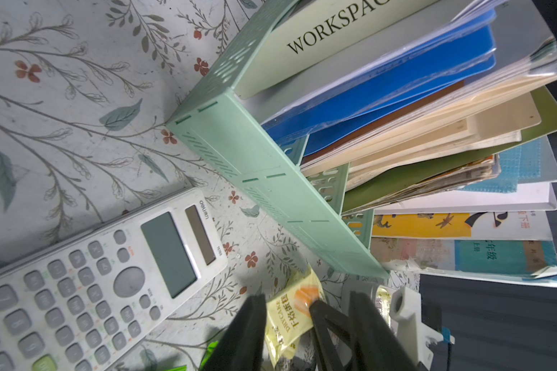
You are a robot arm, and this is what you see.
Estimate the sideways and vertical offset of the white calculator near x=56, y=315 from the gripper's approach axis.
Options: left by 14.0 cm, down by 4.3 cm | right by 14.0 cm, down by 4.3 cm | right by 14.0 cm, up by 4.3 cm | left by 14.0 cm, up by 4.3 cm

left by 14.0 cm, down by 4.3 cm

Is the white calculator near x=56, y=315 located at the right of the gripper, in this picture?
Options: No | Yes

No

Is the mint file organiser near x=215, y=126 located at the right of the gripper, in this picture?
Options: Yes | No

No

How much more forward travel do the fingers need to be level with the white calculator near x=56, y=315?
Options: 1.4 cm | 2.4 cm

2.4 cm

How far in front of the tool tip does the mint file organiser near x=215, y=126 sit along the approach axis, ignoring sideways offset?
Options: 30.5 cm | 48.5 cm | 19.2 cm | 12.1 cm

12.1 cm

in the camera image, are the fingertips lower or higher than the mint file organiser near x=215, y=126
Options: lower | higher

lower

